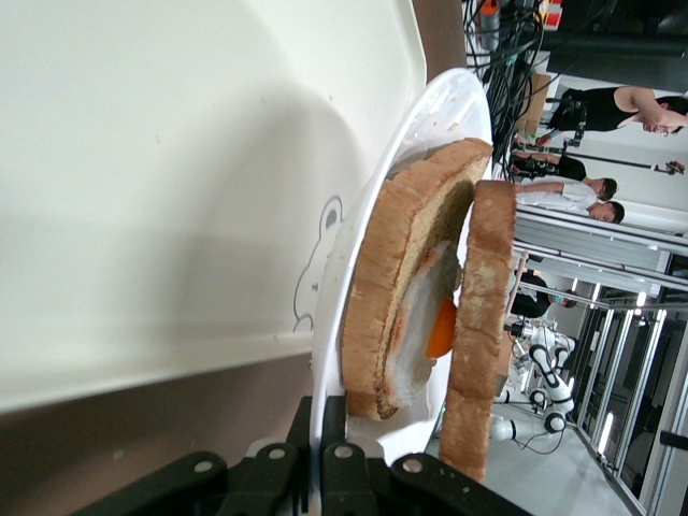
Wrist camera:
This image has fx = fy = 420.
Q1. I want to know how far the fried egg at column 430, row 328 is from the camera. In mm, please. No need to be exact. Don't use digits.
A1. two hundred three millimetres

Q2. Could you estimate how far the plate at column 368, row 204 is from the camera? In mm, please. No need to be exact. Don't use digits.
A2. one hundred thirty-six millimetres

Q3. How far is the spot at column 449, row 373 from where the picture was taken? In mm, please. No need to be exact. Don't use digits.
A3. one hundred seventy-four millimetres

